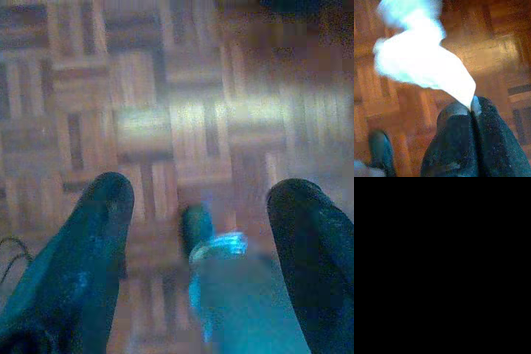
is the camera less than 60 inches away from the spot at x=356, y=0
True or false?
True.
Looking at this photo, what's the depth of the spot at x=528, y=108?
24.6 inches.
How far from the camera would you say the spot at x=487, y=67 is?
25.4 inches.
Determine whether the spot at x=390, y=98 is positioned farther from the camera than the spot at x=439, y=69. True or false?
True.
